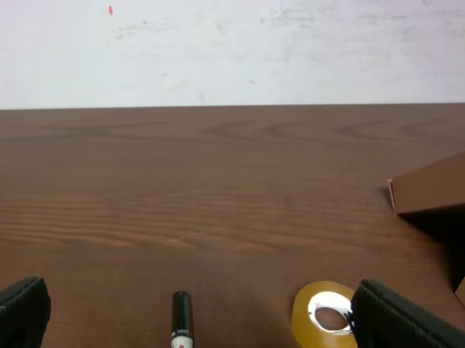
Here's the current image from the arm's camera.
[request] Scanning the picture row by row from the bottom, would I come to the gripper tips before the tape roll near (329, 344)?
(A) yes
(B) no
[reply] B
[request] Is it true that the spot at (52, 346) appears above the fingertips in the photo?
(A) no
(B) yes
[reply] A
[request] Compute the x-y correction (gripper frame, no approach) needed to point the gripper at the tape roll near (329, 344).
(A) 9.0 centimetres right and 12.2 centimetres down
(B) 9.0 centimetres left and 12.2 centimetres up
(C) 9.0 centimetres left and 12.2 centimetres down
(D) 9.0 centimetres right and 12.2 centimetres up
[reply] A
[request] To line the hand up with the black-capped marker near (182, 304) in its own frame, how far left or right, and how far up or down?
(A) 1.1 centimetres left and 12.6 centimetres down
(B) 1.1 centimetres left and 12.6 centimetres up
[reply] A
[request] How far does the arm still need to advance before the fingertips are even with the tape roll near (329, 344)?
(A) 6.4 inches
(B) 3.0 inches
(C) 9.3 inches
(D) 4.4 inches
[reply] B
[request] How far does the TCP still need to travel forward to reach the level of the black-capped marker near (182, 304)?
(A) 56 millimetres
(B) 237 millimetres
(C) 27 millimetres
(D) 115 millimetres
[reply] D
